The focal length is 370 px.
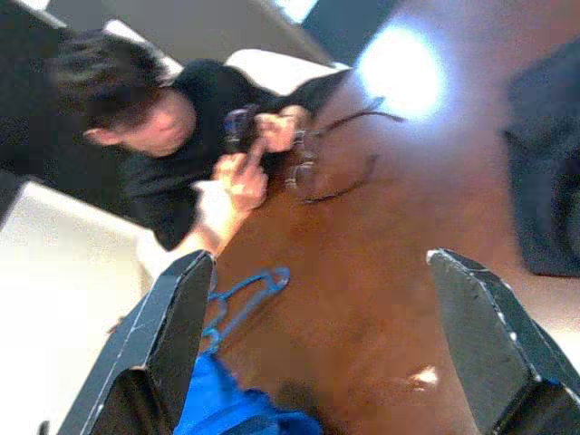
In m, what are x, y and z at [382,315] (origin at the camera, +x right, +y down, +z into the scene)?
(0.098, 0.107, 0.393)

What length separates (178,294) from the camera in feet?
0.273

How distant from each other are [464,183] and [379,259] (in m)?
0.124

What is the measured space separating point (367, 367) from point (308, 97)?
0.661 metres

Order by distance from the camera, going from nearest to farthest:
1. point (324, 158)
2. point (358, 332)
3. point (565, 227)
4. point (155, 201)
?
point (565, 227) < point (358, 332) < point (324, 158) < point (155, 201)

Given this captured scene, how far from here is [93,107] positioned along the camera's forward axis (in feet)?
2.009

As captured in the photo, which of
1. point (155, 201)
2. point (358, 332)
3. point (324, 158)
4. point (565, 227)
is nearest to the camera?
point (565, 227)

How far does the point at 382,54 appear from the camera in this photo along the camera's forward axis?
1.860ft

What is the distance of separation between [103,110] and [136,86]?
6.8cm

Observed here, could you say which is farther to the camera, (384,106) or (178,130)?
(178,130)

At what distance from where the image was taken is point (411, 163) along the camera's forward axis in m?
0.439

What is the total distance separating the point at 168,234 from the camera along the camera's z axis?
830 millimetres

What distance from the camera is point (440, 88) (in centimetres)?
44.6

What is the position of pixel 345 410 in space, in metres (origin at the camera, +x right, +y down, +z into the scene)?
(0.057, 0.203, 0.383)

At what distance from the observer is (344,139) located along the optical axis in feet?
1.844

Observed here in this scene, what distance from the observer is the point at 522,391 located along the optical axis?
0.068m

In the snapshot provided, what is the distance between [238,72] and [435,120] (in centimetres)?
57.4

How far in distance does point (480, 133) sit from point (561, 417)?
0.366m

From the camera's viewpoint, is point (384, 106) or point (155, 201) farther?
point (155, 201)

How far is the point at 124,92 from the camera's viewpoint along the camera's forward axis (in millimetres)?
613

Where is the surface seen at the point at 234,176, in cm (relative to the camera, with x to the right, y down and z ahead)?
(-9.4, -6.6, 61.1)

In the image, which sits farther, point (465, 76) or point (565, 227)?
point (465, 76)

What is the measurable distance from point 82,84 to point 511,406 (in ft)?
2.262
